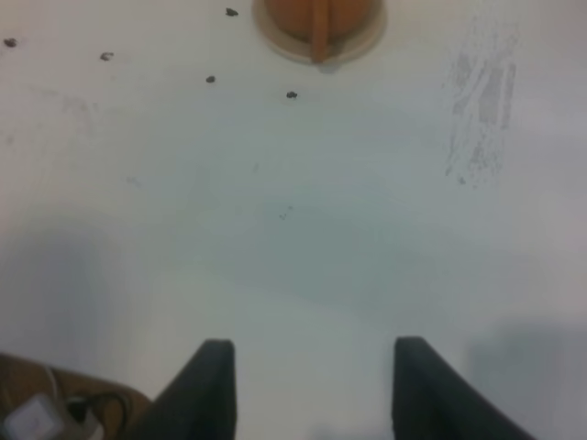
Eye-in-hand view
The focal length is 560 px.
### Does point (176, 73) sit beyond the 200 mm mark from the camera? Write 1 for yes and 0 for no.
1

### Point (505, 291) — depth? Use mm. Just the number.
363

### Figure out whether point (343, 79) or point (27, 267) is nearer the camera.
point (27, 267)

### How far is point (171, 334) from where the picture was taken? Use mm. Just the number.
352

